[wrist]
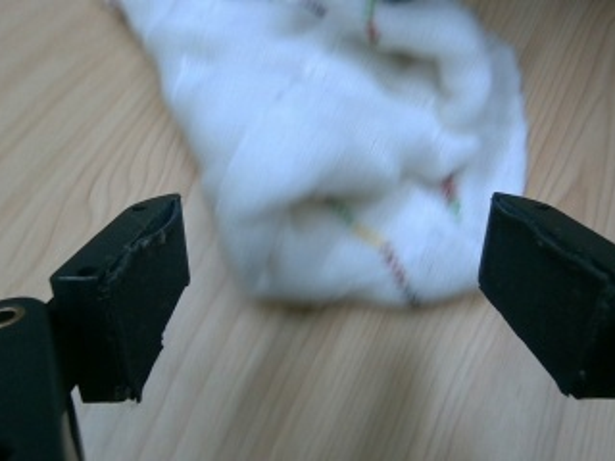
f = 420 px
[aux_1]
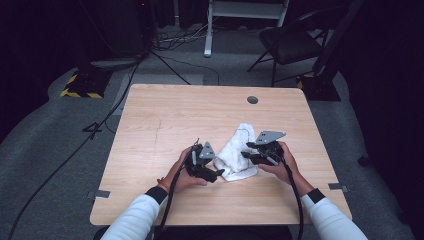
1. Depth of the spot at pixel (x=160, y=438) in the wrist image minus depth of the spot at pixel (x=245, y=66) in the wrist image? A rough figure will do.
-0.03 metres
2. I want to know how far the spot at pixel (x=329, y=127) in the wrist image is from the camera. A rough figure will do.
0.13 metres
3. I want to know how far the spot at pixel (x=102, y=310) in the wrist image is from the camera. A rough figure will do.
0.07 metres
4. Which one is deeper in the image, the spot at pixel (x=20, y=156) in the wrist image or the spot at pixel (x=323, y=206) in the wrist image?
The spot at pixel (x=20, y=156) in the wrist image
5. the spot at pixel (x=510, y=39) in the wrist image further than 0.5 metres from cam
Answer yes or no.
No
